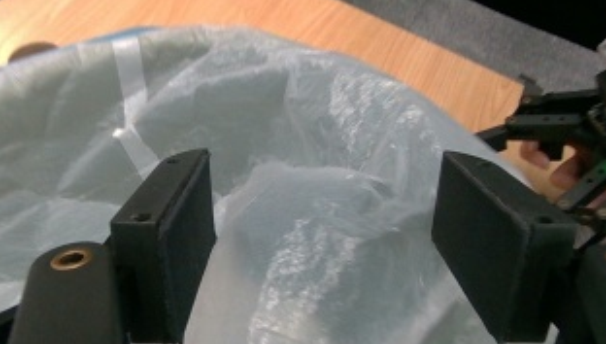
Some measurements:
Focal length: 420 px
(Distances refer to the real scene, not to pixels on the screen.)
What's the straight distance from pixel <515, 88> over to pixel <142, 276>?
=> Best guess: 0.474 m.
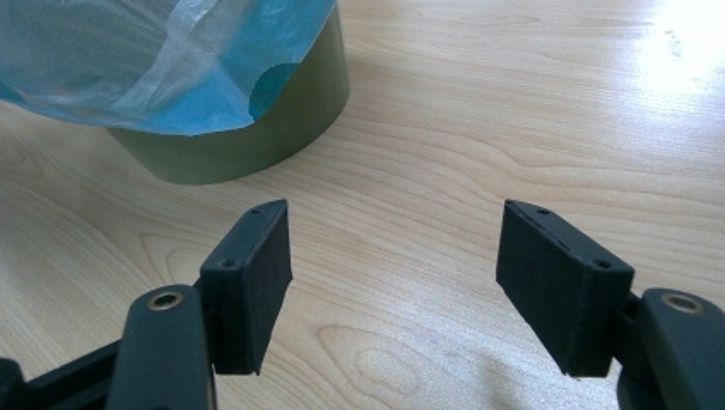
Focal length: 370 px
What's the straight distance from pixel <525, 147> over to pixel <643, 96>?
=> Best guess: 0.075 m.
